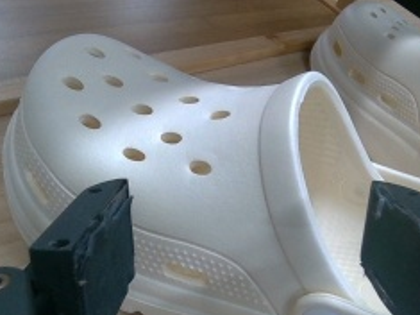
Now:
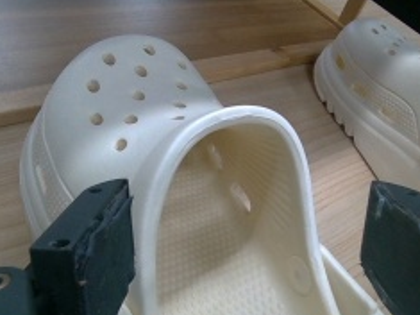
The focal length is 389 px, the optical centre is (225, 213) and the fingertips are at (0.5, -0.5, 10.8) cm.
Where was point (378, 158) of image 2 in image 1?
[377, 148]
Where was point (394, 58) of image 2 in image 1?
[393, 42]
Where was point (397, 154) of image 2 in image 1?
[398, 144]
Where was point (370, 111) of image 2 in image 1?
[369, 99]
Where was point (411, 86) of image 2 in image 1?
[412, 72]
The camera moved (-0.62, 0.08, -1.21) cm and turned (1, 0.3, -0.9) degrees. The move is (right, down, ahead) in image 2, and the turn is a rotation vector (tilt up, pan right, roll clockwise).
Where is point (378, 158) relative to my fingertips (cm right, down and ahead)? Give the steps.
Same point in image 1: (377, 148)
Lens distortion: small
Corrected for the turn = (377, 148) rotated by (-1, -0.3, 0.9) degrees = (375, 157)
Parallax in x = 375 - 378 = -3 px, too small to triangulate
Depth: about 30.5 cm
Right of the camera = (x - centre x) * depth / focal length = (378 - 225) * 30.5 / 389 = 12.0 cm
Down from the camera = (y - centre y) * depth / focal length = (158 - 213) * 30.5 / 389 = -4.3 cm
From the fingertips = (right, down, depth) - fingertips = (12.0, -4.3, 30.5) - (0.5, -0.5, 10.8) = (11.5, -3.8, 19.7) cm
Between the fingers? no
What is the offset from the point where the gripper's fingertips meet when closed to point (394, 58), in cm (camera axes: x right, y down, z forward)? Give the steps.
Same point in image 1: (393, 42)
Lens distortion: small
Corrected for the turn = (393, 42) rotated by (-1, -0.3, 0.9) degrees = (392, 53)
Parallax in y = 53 - 58 = -5 px, too small to triangulate
Depth: about 30.1 cm
Right of the camera: about 13.2 cm
Down from the camera: about -12.1 cm
From the fingertips = (right, down, depth) - fingertips = (13.2, -12.1, 30.1) - (0.5, -0.5, 10.8) = (12.7, -11.6, 19.3) cm
Between the fingers? no
